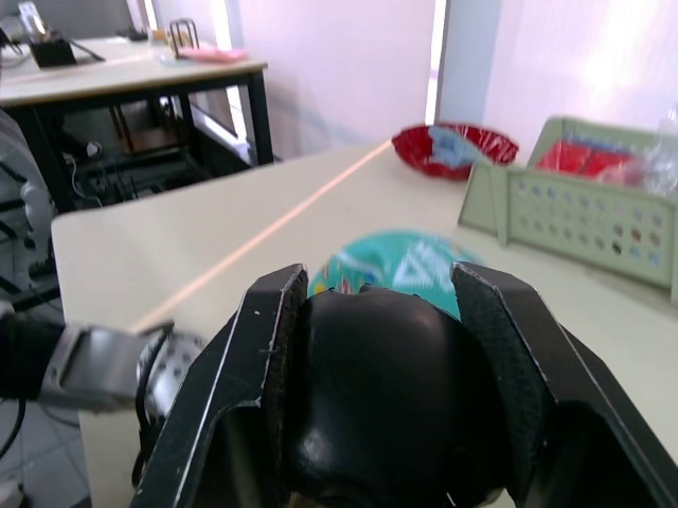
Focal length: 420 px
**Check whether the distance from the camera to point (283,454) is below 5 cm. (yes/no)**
no

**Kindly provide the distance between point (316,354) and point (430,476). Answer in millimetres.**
26 mm

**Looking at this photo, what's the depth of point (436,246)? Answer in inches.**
11.7 in

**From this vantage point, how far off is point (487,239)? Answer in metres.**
0.589 m

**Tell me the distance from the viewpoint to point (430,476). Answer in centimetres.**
6.1 cm

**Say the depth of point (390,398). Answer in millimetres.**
66 mm

